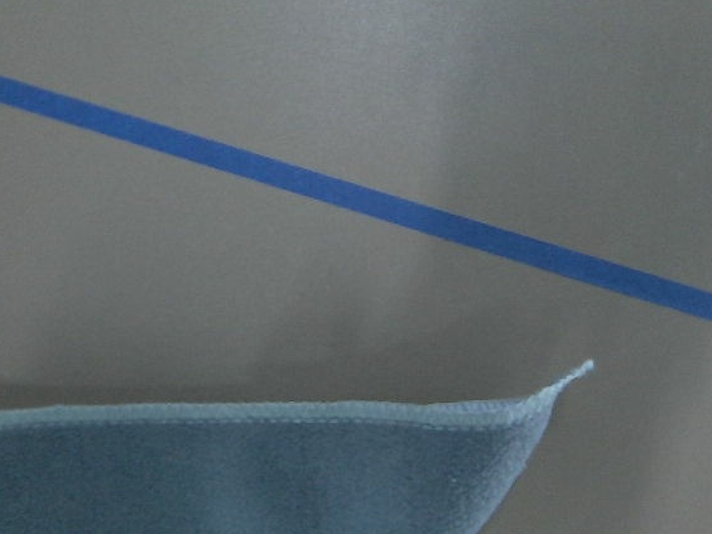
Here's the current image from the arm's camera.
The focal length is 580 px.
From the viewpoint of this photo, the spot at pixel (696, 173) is 0.224 m away.
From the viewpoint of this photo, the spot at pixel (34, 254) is 0.221 m away.
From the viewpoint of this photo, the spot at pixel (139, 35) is 0.227 m away.
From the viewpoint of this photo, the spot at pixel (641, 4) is 0.229 m away.
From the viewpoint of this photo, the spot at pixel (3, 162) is 0.223 m away.
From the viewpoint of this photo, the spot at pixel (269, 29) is 0.228 m away.
